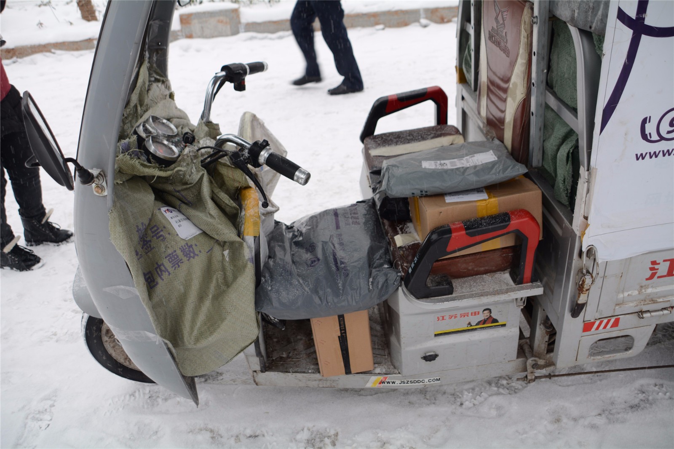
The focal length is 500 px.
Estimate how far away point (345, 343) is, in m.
1.996
